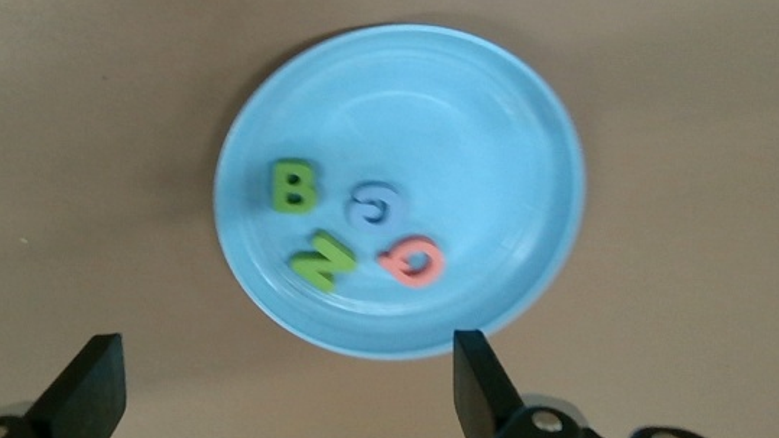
Input: How much more forward travel do the fingers need to be level with the blue plate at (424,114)? Use a full sentence.
Output: Moving straight along its axis, the tool tip reaches the level of the blue plate after 14.7 cm.
Input: Estimate the sideways and vertical offset of the blue plate from the gripper's line of sight. Use a full sentence.
Output: To aim the arm at the blue plate, jog it 6.6 cm right and 5.6 cm up.
